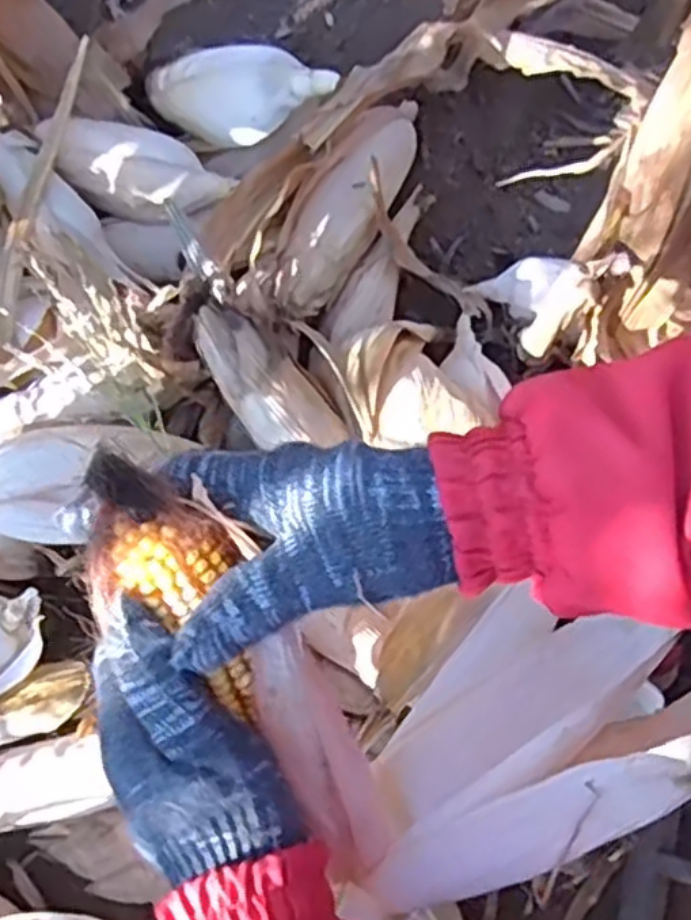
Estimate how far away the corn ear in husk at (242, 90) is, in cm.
71.9
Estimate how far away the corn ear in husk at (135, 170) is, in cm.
71.4
